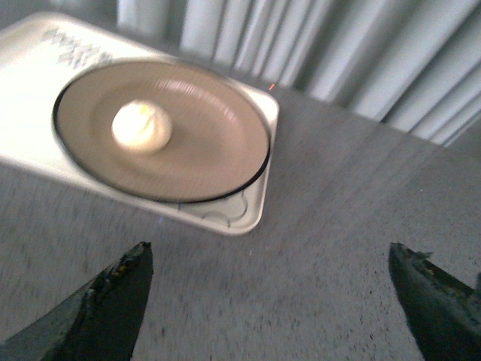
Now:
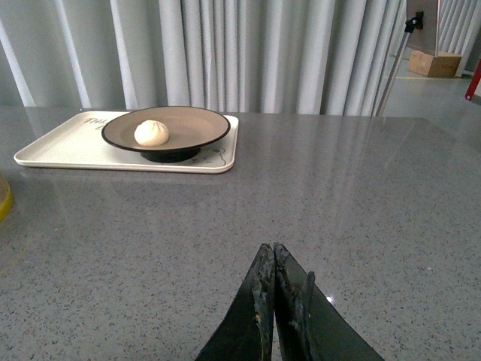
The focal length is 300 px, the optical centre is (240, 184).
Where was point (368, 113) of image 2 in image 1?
[440, 141]
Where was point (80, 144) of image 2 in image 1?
[24, 92]
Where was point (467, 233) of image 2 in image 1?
out of view
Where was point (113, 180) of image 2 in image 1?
[60, 209]
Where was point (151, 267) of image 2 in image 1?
out of view
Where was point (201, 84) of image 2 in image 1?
[238, 27]
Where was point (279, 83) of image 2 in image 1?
[349, 65]
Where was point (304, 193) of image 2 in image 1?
[350, 314]
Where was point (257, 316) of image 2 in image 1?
on the gripper
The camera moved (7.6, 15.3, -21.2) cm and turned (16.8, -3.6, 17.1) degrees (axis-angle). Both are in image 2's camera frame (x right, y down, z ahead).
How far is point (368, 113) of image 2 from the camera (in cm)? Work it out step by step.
Same point in image 1: (440, 141)
Lens distortion: small
Without the rotation = (440, 141) rotated by (-16.8, 3.6, -17.1) degrees = (453, 167)
Parallax in x = 453 − 368 = 85 px
Pixels from centre = 453 − 240 = 213 px
Depth = (focal length × move right − pixels from centre × move ahead) / parallax = (300 × 7.6 − 213 × (-21.2)) / 85 = (2280 − (-4515.6)) / 85 = 6795.6 / 85 = 79.9 cm
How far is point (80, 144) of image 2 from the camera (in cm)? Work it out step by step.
Same point in image 1: (24, 92)
Lens distortion: small
Without the rotation = (24, 92) rotated by (-16.8, 3.6, -17.1) degrees = (50, 244)
Parallax in y = 244 − 144 = 100 px
Pixels from centre = 244 − 184 = 60 px
Depth = (focal length × move down − pixels from centre × move ahead) / parallax = (300 × 15.3 − 60 × (-21.2)) / 100 = (4590 − (-1272)) / 100 = 5862 / 100 = 58.6 cm
